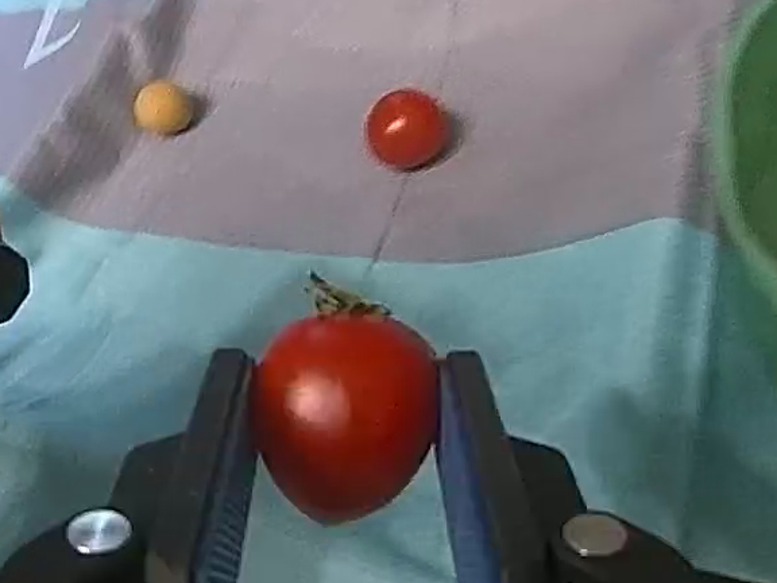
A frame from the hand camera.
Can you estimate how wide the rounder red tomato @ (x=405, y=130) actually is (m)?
Something like 0.032 meters.
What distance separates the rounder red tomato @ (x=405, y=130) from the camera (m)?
It's about 0.314 meters away.
